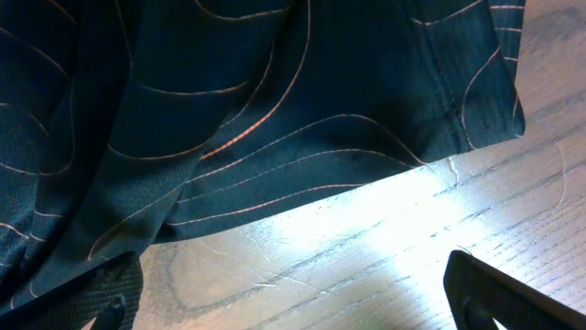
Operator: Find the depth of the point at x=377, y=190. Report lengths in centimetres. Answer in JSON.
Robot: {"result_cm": 12.1}
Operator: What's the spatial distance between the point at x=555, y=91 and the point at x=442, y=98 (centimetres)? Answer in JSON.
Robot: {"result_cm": 4.9}
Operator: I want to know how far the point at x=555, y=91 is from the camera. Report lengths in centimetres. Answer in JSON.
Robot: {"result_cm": 10.5}
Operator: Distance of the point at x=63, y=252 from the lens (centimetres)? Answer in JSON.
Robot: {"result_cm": 9.6}
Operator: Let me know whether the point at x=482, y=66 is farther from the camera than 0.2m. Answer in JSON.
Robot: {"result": false}
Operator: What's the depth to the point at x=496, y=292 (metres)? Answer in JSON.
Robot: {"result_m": 0.073}
